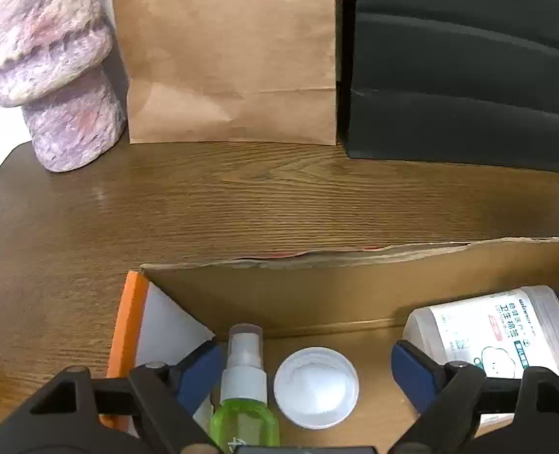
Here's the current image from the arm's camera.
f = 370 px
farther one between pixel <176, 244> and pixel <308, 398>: Pixel <176, 244>
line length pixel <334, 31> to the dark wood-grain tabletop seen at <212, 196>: 16.2 cm
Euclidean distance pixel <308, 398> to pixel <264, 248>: 11.2 cm
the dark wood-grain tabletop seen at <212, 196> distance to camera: 28.3 cm
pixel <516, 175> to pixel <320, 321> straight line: 24.4 cm
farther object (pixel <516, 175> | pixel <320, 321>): Pixel <516, 175>
